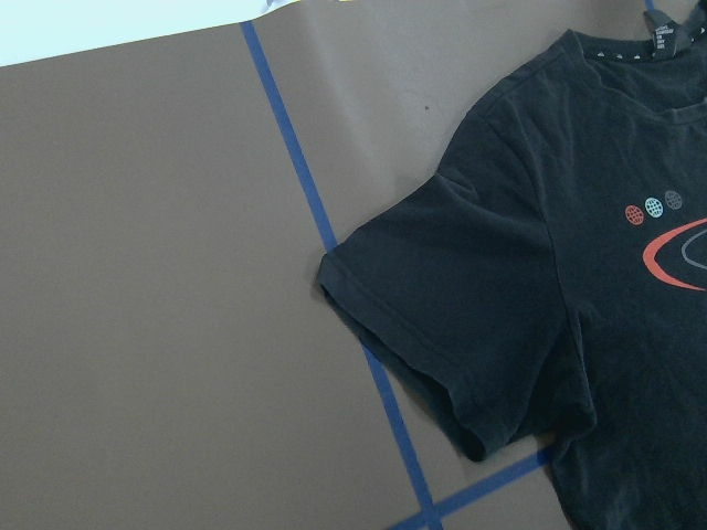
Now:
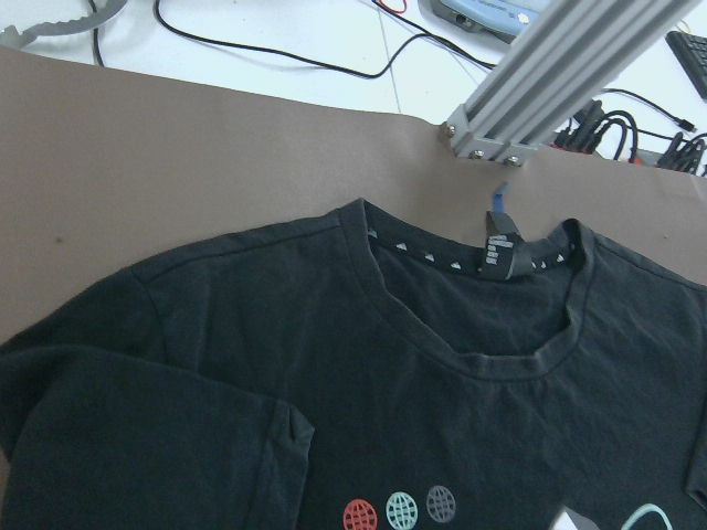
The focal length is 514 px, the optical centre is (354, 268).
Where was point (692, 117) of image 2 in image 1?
out of view
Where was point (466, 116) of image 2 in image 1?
out of view
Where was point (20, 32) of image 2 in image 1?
out of view
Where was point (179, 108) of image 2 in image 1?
out of view
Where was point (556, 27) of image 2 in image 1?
out of view
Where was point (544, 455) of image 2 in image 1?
out of view
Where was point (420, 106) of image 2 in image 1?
out of view
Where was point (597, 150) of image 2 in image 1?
out of view
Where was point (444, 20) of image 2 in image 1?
out of view
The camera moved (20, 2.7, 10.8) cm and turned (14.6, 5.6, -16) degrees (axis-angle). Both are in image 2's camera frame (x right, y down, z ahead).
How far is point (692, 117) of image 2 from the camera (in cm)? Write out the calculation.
In image 1: out of view, so can't triangulate
Estimated depth: about 80.7 cm
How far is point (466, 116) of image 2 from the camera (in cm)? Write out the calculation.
In image 1: out of view, so can't triangulate
Estimated depth: about 36.9 cm
